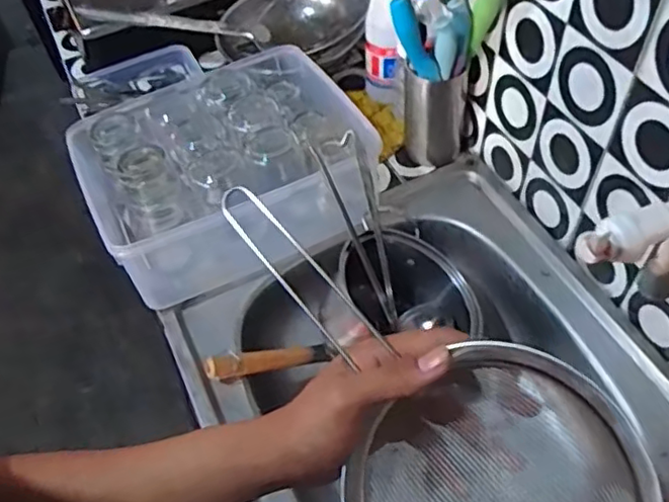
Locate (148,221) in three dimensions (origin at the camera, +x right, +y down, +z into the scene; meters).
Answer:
(-0.248, -0.040, 0.843)

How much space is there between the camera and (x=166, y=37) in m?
1.053

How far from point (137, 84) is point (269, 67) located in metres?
0.301

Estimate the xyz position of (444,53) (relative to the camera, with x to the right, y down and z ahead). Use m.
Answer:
(0.139, -0.250, 0.798)

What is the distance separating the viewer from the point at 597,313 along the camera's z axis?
2.583ft

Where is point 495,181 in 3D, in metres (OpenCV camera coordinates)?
(0.235, -0.101, 0.924)

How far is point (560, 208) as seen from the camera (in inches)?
32.27

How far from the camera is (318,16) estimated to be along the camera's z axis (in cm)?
112.4

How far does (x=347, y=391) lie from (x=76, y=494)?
0.188m

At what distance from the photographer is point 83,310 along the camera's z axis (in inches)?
75.37

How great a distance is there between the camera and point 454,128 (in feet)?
3.026

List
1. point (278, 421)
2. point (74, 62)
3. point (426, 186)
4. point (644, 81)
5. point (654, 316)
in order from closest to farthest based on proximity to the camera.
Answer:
point (278, 421)
point (644, 81)
point (654, 316)
point (426, 186)
point (74, 62)

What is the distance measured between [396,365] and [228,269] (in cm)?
52.3

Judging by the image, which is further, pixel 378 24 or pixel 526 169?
pixel 378 24

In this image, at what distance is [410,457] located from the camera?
1.230 ft

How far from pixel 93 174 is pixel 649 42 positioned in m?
0.723

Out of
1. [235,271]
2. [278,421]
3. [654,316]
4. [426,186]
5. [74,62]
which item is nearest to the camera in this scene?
[278,421]

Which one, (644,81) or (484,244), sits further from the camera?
(484,244)

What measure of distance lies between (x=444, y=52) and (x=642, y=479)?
609mm

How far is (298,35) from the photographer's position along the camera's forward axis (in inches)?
45.33

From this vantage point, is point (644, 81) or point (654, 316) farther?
point (654, 316)

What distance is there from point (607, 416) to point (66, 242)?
193.6cm

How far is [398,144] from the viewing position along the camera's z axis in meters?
1.002
